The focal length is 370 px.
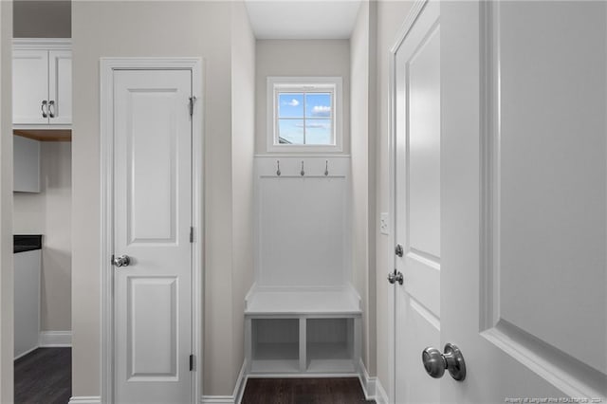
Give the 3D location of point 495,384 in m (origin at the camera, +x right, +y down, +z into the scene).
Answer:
(0.28, 0.26, 0.54)

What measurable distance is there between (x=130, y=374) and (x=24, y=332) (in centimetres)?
152

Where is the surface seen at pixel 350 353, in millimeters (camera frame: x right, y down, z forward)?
(371, 1197, 2961)

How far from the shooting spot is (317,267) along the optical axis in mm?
3377

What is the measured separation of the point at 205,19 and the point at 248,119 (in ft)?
2.97

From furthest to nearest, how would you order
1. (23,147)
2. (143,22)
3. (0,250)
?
(23,147), (143,22), (0,250)

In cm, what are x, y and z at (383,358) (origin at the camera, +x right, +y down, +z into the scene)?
(47, 92, 220)

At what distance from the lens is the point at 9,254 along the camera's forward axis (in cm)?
93

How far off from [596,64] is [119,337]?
2498 mm

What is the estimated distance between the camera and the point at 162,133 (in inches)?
87.7

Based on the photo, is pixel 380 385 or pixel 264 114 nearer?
pixel 380 385

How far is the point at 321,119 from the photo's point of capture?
3494mm

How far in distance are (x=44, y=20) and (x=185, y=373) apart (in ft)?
9.87

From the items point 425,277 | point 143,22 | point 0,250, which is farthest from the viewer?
point 143,22

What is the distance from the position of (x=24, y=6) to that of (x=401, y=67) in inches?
115

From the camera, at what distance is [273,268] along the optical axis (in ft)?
11.0

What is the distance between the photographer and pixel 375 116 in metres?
2.39

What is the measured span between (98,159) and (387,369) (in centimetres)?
209

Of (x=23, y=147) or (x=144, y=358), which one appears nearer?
(x=144, y=358)

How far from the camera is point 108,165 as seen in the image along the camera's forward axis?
2.22 metres

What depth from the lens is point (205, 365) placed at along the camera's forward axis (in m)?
2.25

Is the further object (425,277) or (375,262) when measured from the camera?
(375,262)

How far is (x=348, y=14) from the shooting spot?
2.93 m
